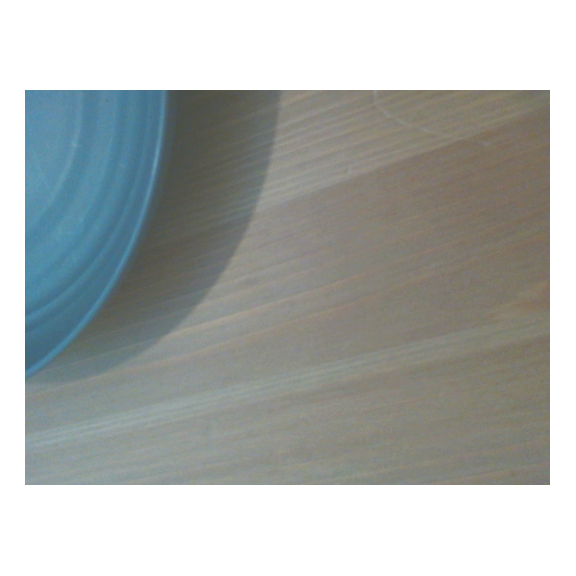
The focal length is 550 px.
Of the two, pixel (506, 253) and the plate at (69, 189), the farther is the plate at (69, 189).
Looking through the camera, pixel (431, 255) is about 14 centimetres away.
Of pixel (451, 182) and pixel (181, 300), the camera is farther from pixel (181, 300).
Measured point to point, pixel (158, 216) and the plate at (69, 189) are 3 centimetres apart.
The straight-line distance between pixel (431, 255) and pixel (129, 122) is 9 centimetres.
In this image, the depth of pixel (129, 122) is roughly 15 centimetres.
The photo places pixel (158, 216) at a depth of 16 centimetres.
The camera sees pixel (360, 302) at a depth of 15 centimetres.
